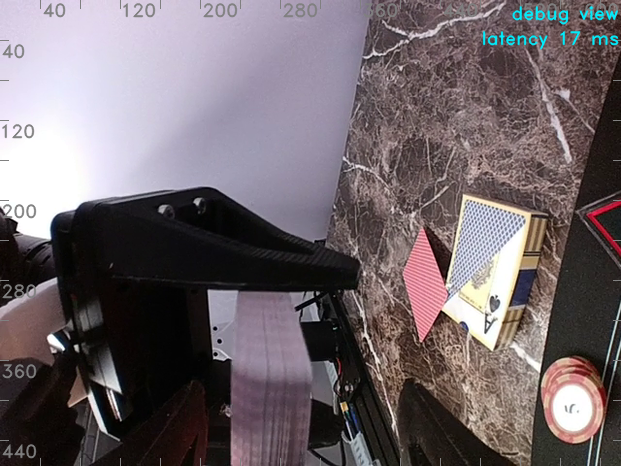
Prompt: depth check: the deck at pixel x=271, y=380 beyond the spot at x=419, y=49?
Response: No

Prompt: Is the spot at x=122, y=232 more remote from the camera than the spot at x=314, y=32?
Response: No

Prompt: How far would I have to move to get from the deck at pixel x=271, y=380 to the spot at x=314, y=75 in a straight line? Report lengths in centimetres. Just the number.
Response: 50.2

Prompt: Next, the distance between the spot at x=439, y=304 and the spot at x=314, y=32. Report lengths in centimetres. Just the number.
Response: 42.1

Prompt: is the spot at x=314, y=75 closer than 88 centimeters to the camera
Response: Yes

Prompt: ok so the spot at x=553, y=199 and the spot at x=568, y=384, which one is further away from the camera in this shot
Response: spot at x=553, y=199

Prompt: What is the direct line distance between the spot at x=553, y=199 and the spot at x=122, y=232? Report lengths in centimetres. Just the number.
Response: 21.5

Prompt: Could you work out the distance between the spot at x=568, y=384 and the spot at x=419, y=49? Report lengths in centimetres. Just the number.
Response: 31.9

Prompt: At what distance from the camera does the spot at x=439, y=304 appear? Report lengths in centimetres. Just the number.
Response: 24.2

